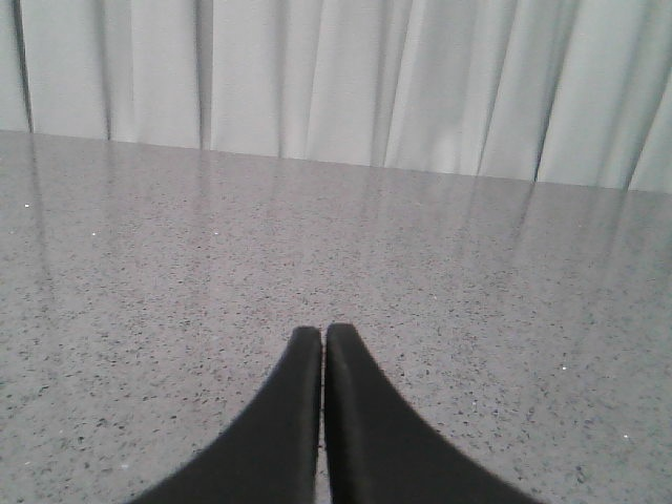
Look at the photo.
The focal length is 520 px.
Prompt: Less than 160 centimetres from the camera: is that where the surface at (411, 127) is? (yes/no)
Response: yes

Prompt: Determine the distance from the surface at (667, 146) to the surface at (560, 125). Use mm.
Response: Just about 171 millimetres.

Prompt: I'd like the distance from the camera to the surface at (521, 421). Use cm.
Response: About 28.1 centimetres.

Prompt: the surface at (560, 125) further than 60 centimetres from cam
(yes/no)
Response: yes

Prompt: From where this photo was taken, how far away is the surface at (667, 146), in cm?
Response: The surface at (667, 146) sits about 77.5 centimetres away.

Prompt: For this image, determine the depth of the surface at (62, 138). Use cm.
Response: Roughly 73.3 centimetres.

